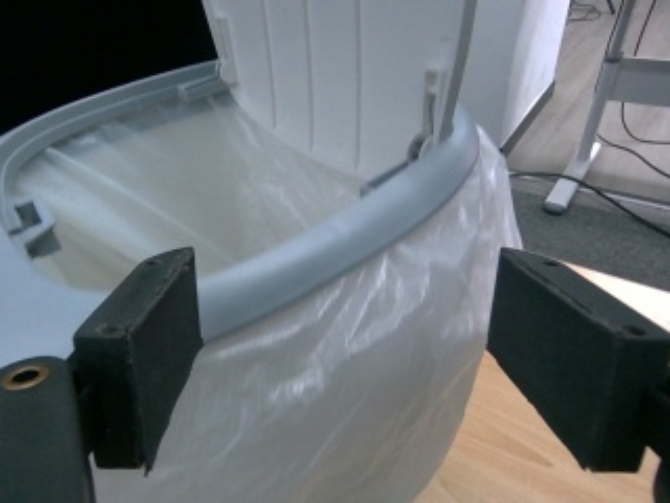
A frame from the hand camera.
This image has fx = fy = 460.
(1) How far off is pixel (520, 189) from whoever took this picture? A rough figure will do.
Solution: approx. 1689 mm
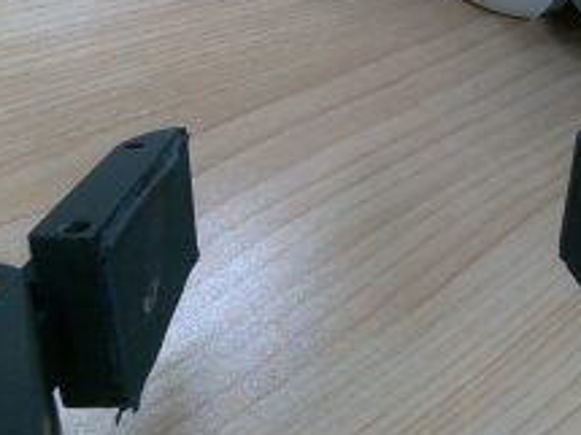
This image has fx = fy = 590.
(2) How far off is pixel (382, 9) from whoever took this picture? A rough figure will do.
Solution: approx. 213 mm
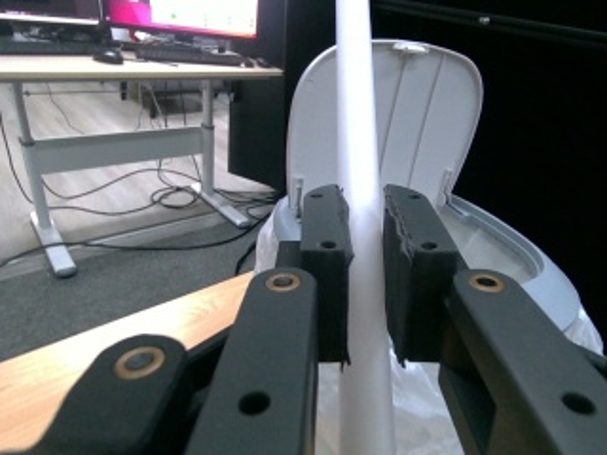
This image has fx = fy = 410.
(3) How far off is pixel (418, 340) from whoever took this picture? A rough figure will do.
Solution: approx. 85 mm
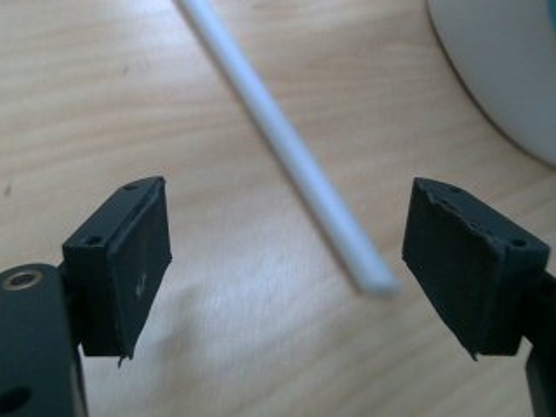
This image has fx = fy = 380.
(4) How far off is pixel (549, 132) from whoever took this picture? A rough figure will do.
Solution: approx. 167 mm
